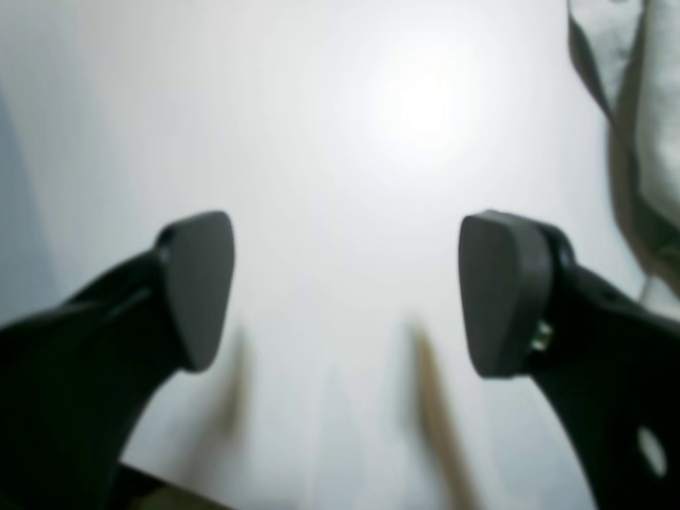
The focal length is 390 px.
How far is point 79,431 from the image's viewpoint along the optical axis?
6.0 centimetres

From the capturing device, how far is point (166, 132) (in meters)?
0.203

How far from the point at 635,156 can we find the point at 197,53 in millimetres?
218

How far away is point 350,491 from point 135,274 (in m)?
0.151

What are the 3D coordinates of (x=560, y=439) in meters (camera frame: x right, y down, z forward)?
(0.095, 0.079, 0.161)

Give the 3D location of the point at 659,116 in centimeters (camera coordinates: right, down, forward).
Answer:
(13.8, -6.0, 16.0)

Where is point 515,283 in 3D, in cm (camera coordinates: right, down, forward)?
(3.3, 0.5, 7.1)

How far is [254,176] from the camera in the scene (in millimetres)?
193

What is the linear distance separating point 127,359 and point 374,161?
0.465 feet

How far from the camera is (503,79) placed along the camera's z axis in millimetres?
178

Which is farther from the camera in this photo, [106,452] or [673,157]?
[673,157]

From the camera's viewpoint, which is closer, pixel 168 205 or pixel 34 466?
pixel 34 466

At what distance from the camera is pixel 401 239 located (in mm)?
179

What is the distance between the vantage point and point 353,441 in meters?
0.175

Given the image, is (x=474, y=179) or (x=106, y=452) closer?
(x=106, y=452)

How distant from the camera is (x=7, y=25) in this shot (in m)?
0.226

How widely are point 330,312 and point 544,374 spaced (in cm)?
11.3

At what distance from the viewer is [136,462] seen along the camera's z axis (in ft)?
0.629

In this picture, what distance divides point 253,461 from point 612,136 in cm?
22.3

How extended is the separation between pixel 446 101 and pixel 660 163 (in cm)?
9.3

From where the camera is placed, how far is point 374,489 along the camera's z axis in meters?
0.172
